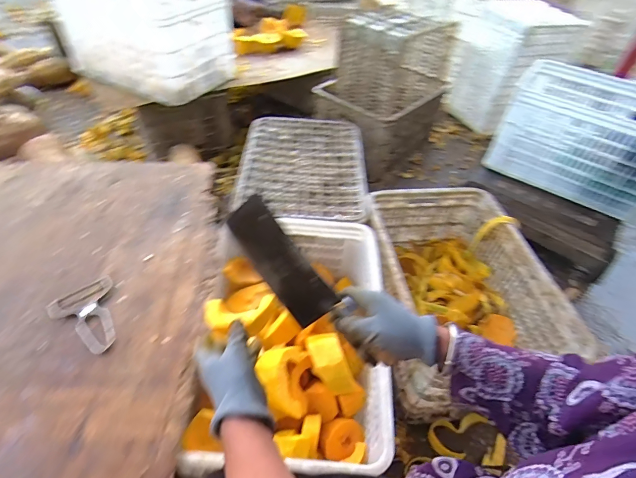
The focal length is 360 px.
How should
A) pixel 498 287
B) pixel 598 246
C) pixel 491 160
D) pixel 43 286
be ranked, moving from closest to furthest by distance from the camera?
pixel 43 286
pixel 498 287
pixel 598 246
pixel 491 160

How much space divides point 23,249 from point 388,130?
109.3 cm

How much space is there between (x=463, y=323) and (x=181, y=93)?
114.1 centimetres

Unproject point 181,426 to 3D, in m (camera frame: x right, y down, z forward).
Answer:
(-0.199, 0.273, 0.531)

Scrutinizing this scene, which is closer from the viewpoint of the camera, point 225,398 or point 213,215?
point 225,398

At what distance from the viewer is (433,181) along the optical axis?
1493 mm

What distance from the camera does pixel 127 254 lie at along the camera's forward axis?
28.78 inches

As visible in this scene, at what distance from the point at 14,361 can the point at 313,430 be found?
1.650ft

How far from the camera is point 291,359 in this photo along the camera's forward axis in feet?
2.25

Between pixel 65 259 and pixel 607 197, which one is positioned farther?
pixel 607 197

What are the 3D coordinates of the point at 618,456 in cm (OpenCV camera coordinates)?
(19.7, 14.2, 23.9)

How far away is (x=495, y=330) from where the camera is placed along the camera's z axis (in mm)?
926

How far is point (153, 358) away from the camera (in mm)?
589

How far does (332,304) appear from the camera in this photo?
0.44 m

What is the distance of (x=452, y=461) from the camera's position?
48.1 cm

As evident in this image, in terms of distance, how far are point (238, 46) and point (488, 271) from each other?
1323 mm

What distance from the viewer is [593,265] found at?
1.16 metres

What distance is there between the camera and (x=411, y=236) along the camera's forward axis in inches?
44.20

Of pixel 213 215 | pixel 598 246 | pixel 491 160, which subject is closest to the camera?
pixel 213 215

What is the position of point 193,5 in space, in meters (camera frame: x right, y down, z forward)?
(-0.479, -0.899, 1.400)

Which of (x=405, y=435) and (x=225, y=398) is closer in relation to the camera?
(x=225, y=398)

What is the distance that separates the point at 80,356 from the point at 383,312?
49.5 centimetres

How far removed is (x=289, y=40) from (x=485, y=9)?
0.86m
